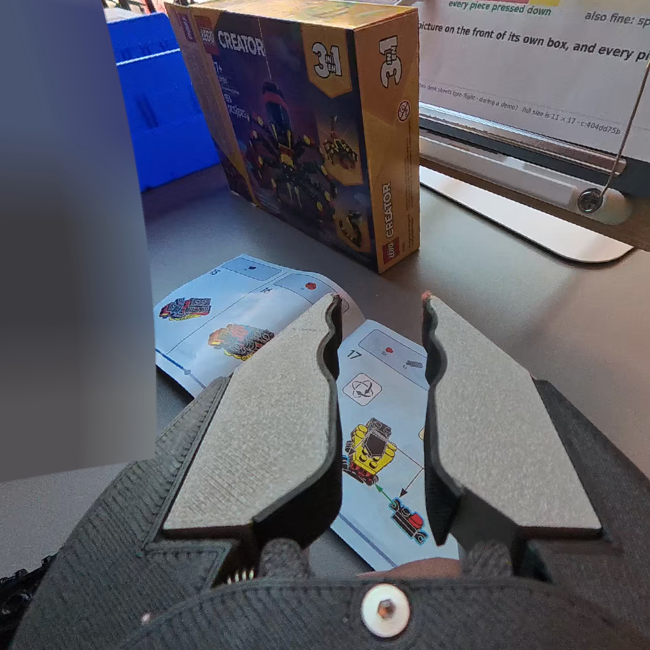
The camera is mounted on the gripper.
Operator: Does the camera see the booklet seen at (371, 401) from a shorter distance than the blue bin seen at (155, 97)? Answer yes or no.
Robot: yes
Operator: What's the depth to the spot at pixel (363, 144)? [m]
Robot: Roughly 0.216 m from the viewpoint.
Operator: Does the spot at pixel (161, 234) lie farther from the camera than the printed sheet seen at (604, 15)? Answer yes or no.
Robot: yes
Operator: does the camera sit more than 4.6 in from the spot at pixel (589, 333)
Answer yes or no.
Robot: yes
